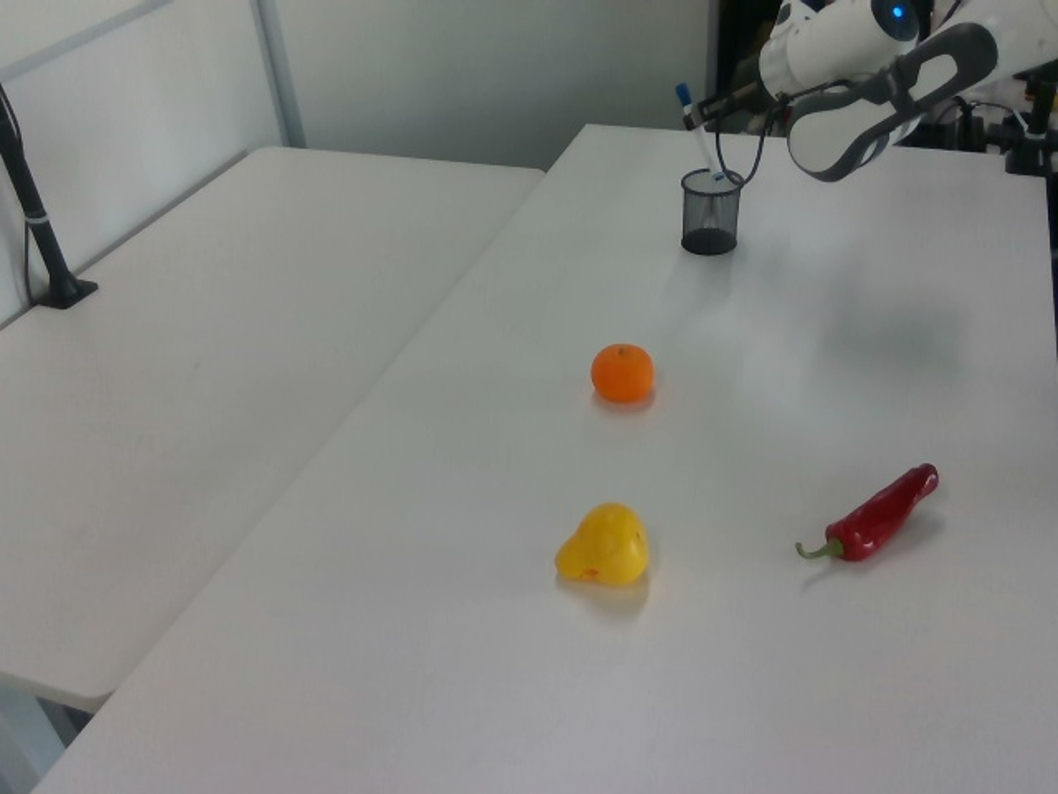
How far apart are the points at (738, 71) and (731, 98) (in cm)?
3.3
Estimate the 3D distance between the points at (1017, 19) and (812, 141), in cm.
23.5
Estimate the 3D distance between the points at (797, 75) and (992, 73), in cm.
25.8
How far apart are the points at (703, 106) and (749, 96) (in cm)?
6.3
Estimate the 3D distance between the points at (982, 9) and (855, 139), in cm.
17.7
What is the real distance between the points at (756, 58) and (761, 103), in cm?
5.5
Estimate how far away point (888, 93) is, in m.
1.06
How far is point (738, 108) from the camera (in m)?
1.33
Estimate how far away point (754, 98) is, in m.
1.28
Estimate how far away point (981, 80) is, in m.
1.01
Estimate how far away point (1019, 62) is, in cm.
99.1
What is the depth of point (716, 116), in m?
1.36
